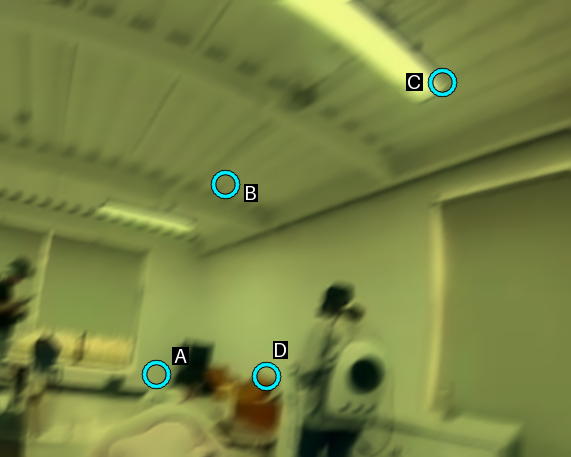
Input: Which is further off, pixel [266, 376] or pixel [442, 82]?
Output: pixel [266, 376]
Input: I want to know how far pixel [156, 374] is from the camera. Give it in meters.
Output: 4.25 m
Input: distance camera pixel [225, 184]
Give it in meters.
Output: 3.80 m
